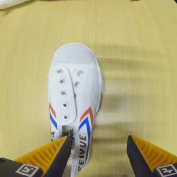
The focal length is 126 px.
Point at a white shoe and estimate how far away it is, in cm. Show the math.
Pixel: (74, 96)
Endpoints: (48, 113), (96, 113)
Size in pixels = 96 - 48 = 48 px
True size ≈ 6.6 cm
Depth = focal length · true size / size in pixels = 126 · 6.6 / 48 = 17.3 cm
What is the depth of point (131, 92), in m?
0.21
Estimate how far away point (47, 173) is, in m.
0.07
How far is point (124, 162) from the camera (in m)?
0.19
